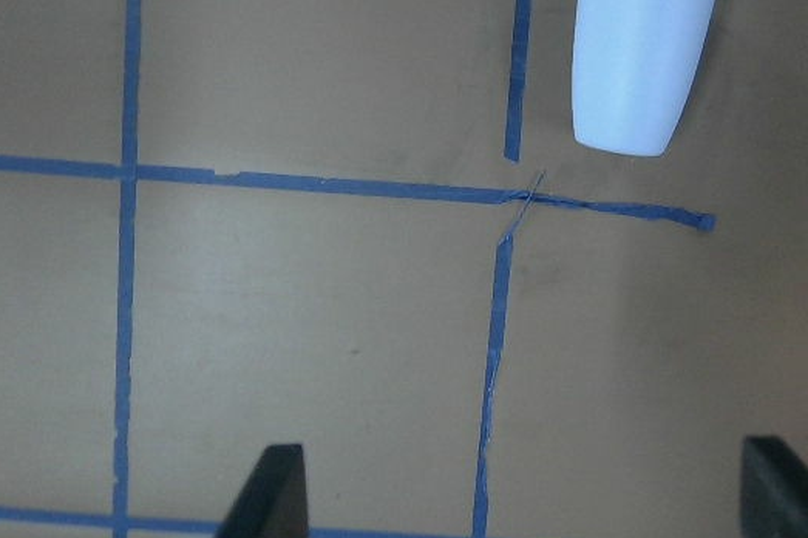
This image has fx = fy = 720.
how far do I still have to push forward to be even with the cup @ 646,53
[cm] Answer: About 25 cm
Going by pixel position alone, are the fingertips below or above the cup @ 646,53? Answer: Below
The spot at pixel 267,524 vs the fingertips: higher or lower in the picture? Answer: Lower
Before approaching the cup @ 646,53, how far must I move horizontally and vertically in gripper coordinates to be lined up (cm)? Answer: Right by 9 cm; up by 11 cm
